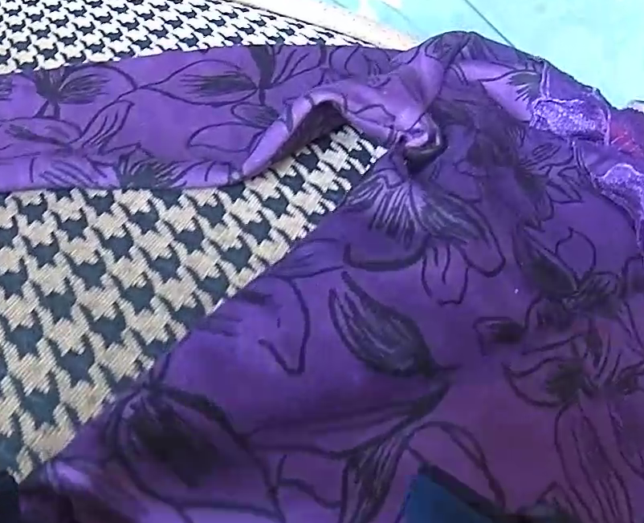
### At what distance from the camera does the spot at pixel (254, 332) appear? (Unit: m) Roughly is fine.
Approximately 0.21m

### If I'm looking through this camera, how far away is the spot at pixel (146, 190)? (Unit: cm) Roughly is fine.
Approximately 29cm

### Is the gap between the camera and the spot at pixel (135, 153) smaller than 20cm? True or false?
False

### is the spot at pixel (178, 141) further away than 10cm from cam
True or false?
True

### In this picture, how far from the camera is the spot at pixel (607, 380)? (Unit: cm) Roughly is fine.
Approximately 24cm

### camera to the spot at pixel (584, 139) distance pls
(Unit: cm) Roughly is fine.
Approximately 39cm

